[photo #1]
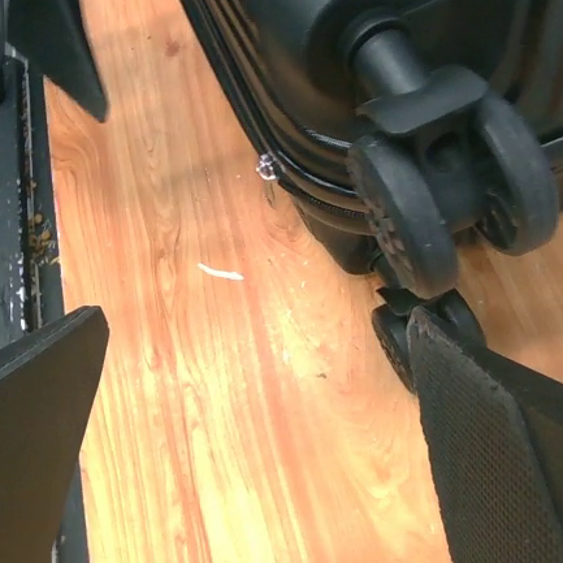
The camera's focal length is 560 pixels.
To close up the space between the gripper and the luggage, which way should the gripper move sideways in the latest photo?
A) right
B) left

A

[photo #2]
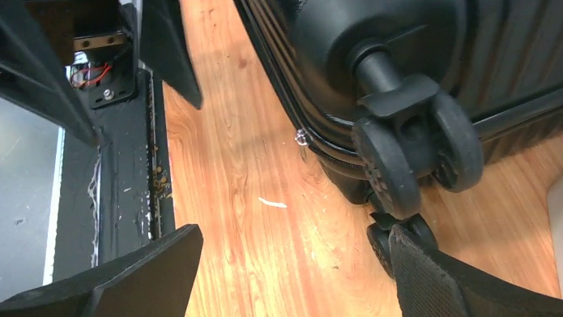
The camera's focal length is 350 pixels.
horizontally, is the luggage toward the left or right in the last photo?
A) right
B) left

A

